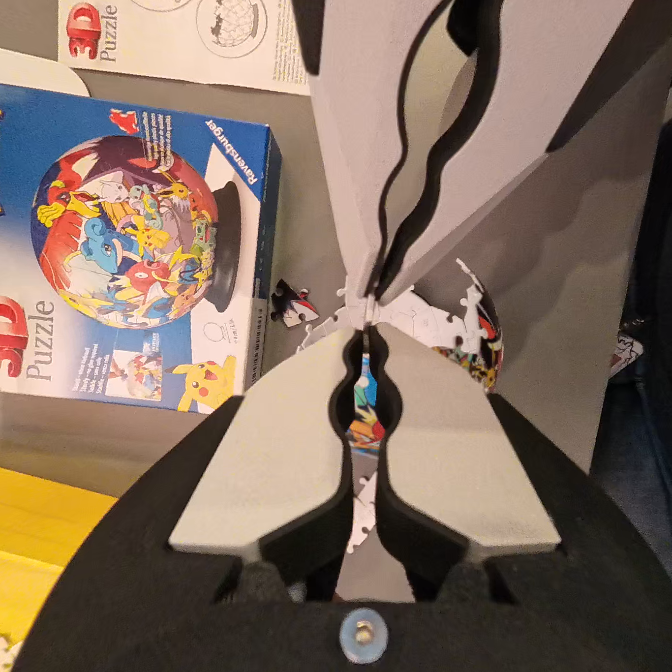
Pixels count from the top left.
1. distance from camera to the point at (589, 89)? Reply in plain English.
Maybe 3.5 inches.
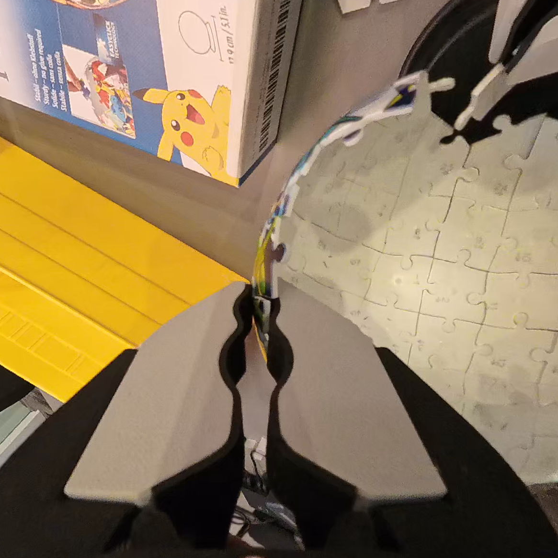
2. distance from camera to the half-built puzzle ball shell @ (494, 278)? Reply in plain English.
Maybe 6.3 inches.
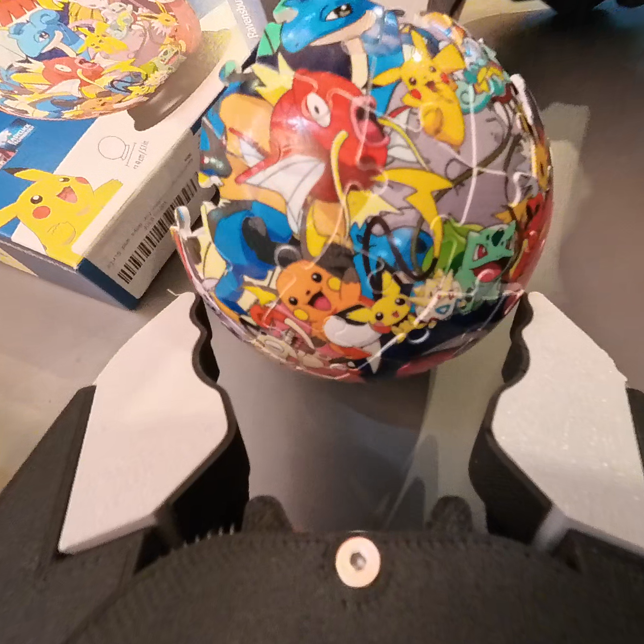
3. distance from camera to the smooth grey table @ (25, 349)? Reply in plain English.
Maybe 7.5 inches.
